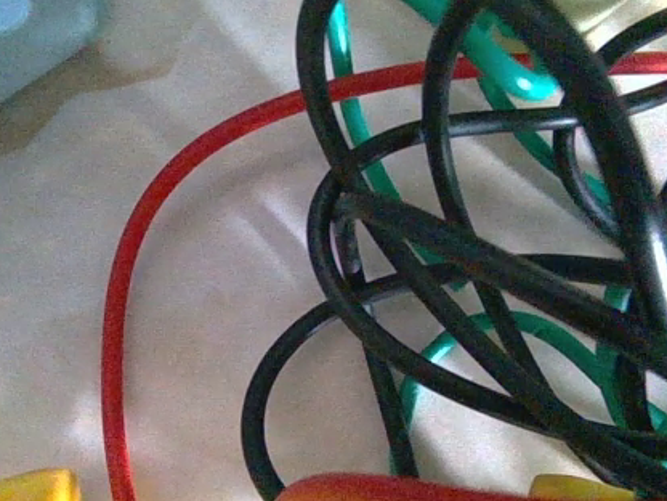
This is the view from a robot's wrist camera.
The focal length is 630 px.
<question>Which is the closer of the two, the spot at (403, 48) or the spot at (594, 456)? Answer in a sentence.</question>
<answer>For the spot at (403, 48) versus the spot at (594, 456), closer to the camera is the spot at (594, 456).</answer>
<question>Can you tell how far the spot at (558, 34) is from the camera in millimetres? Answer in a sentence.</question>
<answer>From the lens, the spot at (558, 34) is about 52 millimeters away.</answer>
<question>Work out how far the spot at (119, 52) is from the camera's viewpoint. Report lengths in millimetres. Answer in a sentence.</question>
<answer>From the look of it, the spot at (119, 52) is 106 millimeters from the camera.</answer>
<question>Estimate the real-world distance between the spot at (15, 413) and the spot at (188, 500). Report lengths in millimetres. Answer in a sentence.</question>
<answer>The 3D distance between the spot at (15, 413) and the spot at (188, 500) comes to 31 millimeters.</answer>
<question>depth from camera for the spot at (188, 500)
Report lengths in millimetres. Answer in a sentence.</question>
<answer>In this image, the depth of the spot at (188, 500) is roughly 96 millimeters.</answer>
